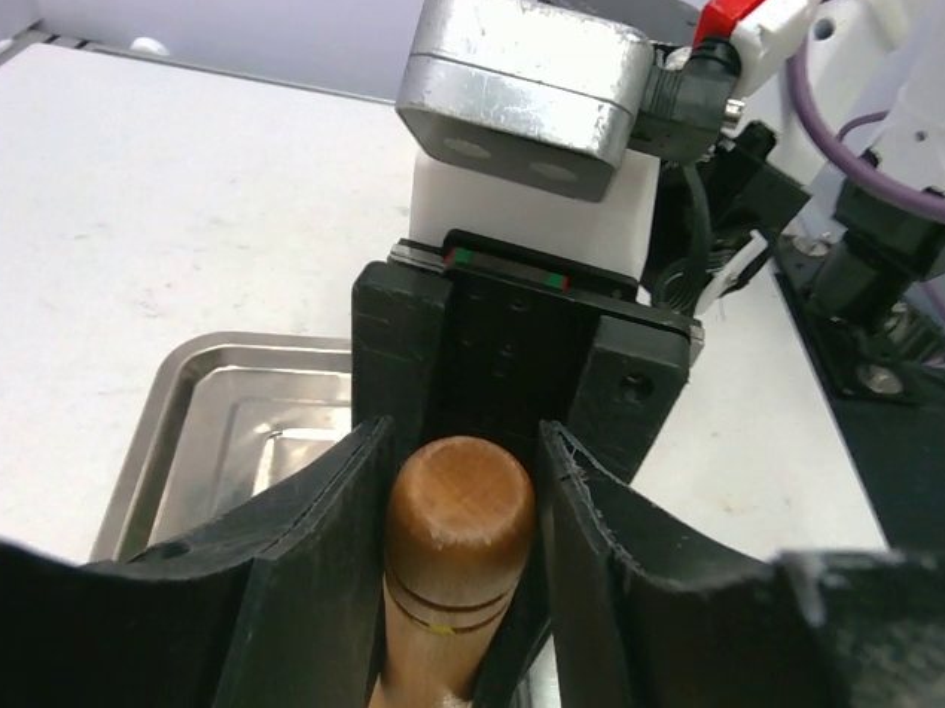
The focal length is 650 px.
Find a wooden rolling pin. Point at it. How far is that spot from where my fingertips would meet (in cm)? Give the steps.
Where the fingertips would meet: at (465, 432), depth ~ 14.9 cm
Wooden rolling pin: at (462, 499), depth ~ 11.1 cm
Ahead = object depth - fingertip depth = 11.1 - 14.9 = -3.8 cm
Right of the fingertips ~ 0.1 cm
Down from the fingertips ~ 0.7 cm
Distance = sqrt(ahead**2 + right**2 + down**2) = sqrt((-3.8)**2 + 0.1**2 + 0.7**2) = 3.9 cm
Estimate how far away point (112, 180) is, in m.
0.49
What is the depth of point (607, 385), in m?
0.14
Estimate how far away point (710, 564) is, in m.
0.07
